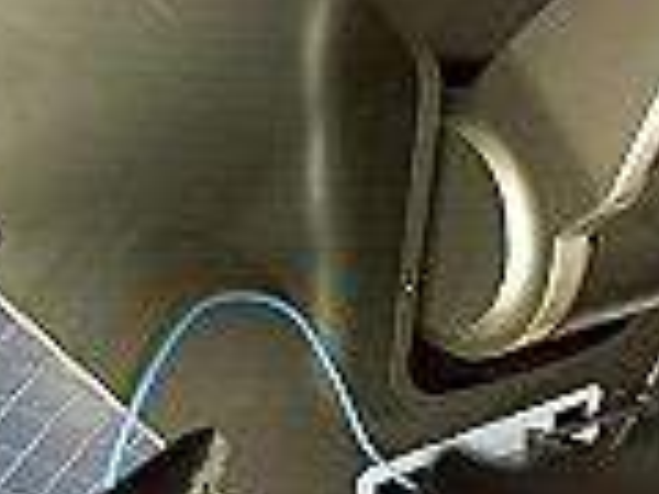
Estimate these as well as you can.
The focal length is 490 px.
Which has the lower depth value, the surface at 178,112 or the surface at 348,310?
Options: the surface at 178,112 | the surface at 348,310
the surface at 178,112

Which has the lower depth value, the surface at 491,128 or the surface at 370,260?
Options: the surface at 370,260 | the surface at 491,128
the surface at 491,128

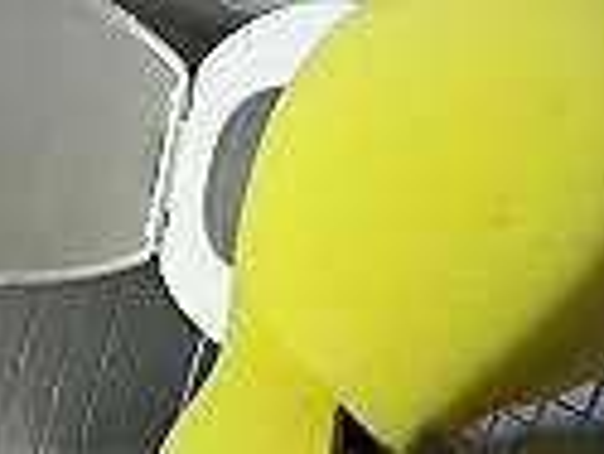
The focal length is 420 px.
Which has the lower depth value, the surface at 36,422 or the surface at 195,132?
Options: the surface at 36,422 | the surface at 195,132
the surface at 195,132

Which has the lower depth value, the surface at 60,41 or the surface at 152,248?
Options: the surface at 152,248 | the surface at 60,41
the surface at 60,41

